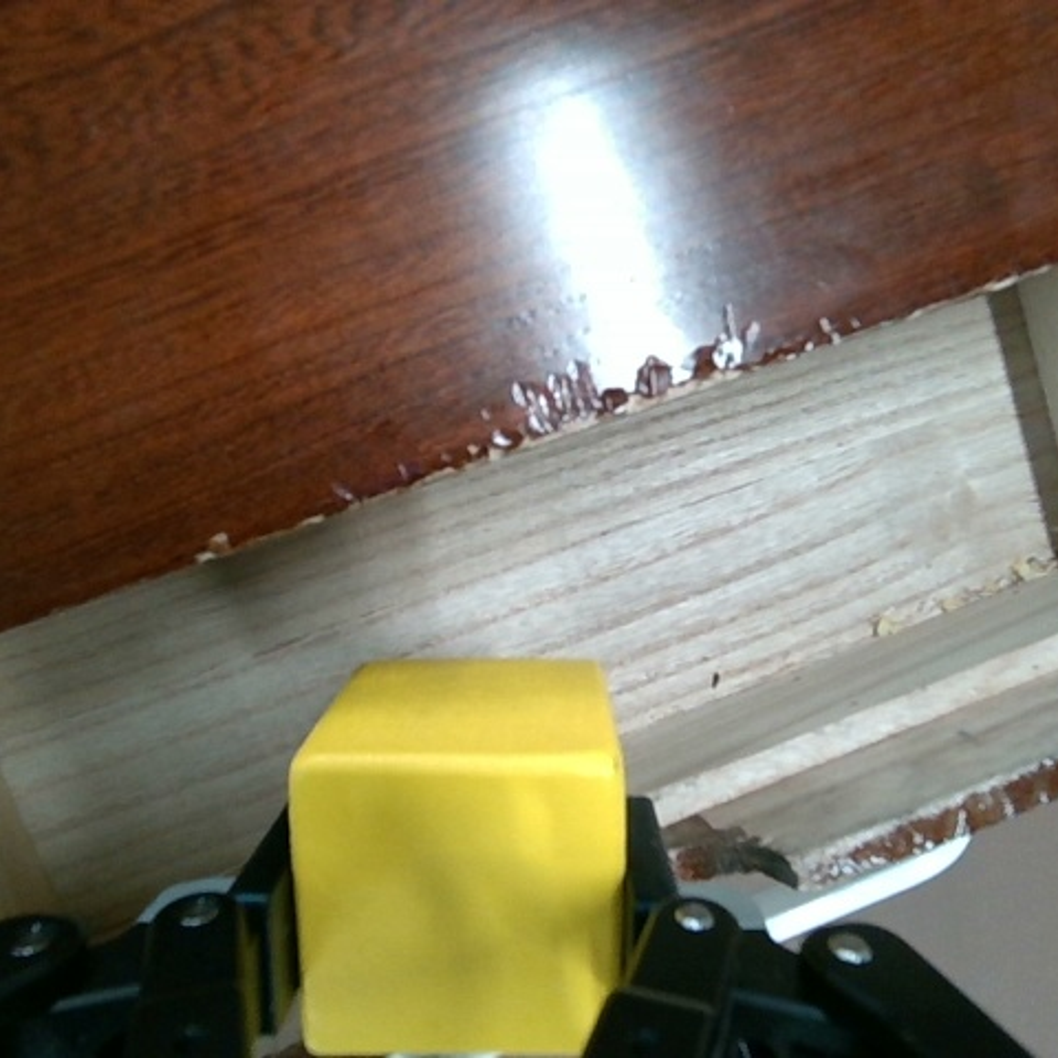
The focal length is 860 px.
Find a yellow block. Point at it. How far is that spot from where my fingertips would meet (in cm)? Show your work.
Where the fingertips would meet: pixel (476, 843), depth ~ 16.4 cm
Yellow block: pixel (455, 783), depth ~ 12.5 cm
Ahead = object depth - fingertip depth = 12.5 - 16.4 = -3.9 cm
Right of the fingertips ~ 0.0 cm
Down from the fingertips ~ -2.3 cm
Total distance = sqrt(ahead**2 + right**2 + down**2) = sqrt((-3.9)**2 + 0.0**2 + (-2.3)**2) = 4.5 cm
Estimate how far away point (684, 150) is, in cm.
14.1
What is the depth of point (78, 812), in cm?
22.1
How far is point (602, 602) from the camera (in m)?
0.233
